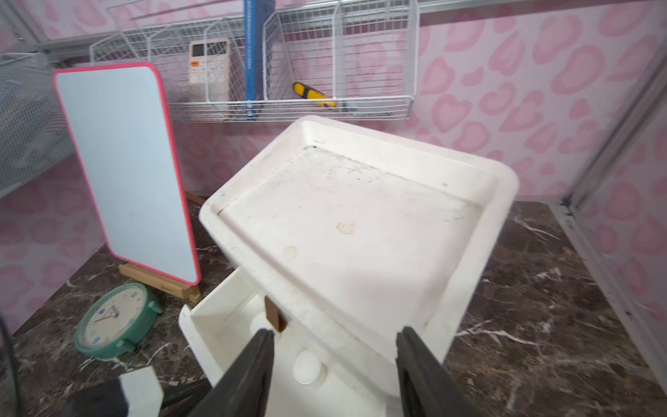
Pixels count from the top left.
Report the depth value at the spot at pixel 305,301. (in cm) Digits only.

18

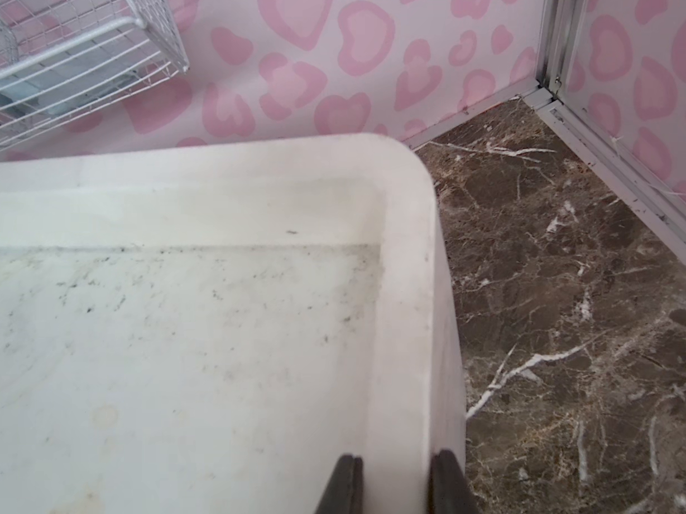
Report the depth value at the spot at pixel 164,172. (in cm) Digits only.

15

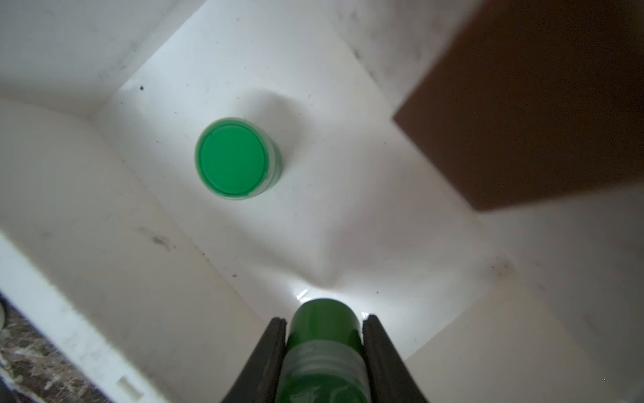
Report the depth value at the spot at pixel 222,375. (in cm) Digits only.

10

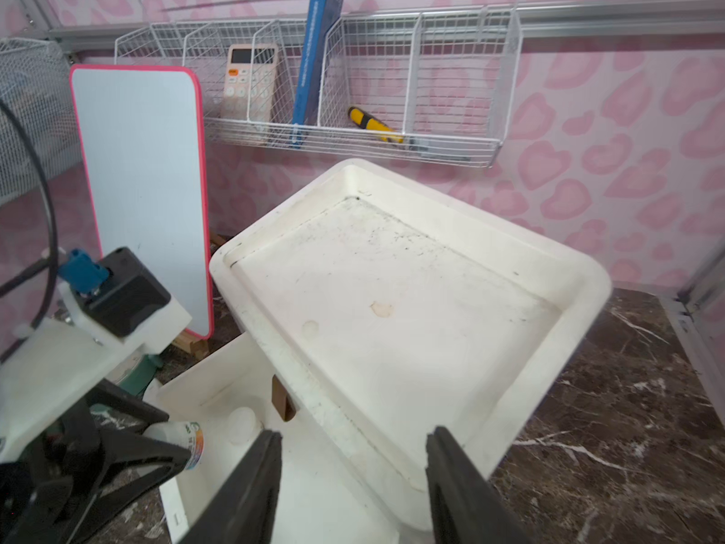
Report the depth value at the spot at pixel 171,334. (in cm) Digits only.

17

